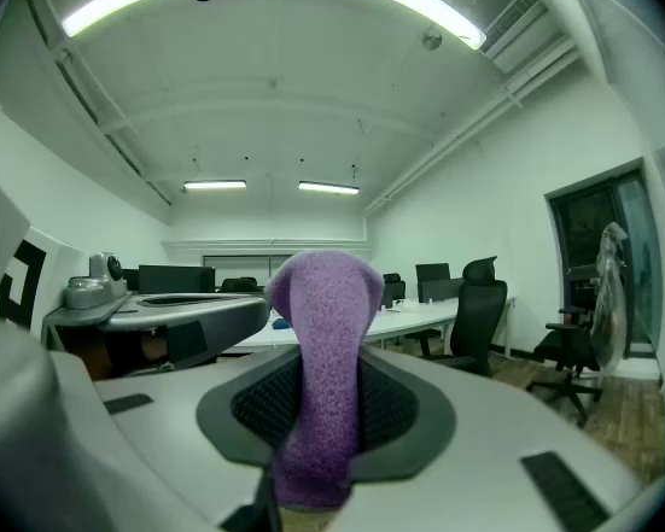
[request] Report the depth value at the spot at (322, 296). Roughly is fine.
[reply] Approximately 0.1 metres.
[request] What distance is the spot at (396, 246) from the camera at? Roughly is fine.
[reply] Approximately 3.8 metres.
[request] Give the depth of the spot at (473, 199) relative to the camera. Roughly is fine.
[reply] Approximately 2.1 metres.
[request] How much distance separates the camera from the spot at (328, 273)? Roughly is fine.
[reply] Approximately 0.1 metres.
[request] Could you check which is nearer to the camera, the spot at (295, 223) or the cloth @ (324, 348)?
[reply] The cloth @ (324, 348).
